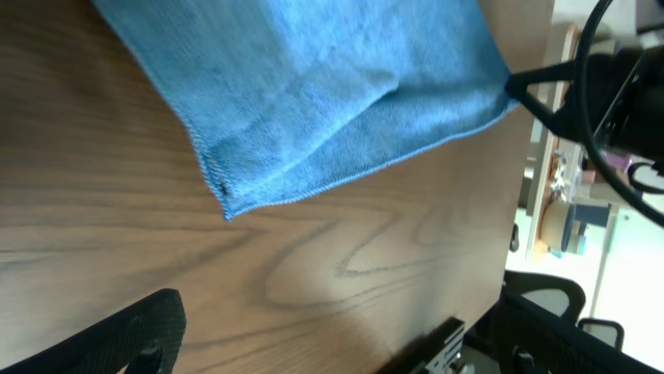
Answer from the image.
**Which would the camera see as farther away: point (537, 141) or point (633, 299)? Use a full sentence.**
From the camera's viewpoint, the farther of point (537, 141) and point (633, 299) is point (633, 299).

**Between point (349, 302) and point (257, 125), which is further from where the shot was taken? Use a full sentence.**
Comparing point (257, 125) with point (349, 302), the object at greater depth is point (349, 302).

**Need the farther of point (563, 199) and point (107, 157) from the camera. Use a full sentence.**
Given point (563, 199) and point (107, 157), the farther one from the lens is point (563, 199).

